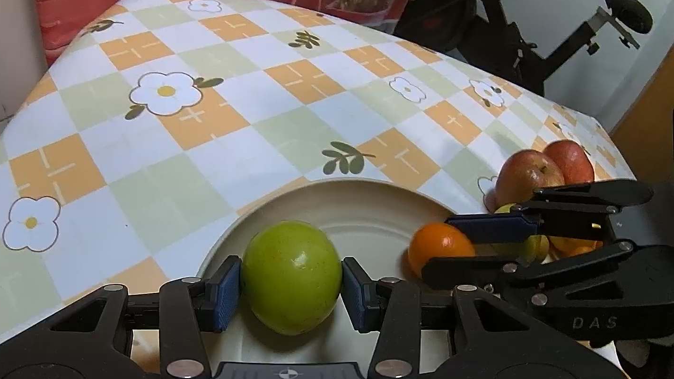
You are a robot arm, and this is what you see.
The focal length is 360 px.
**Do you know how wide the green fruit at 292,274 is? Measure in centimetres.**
4 centimetres.

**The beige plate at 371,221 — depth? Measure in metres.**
0.21 metres.

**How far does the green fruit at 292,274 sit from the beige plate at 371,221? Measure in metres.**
0.09 metres.

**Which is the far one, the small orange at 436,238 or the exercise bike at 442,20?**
The exercise bike.

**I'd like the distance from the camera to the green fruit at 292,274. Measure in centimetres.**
13 centimetres.

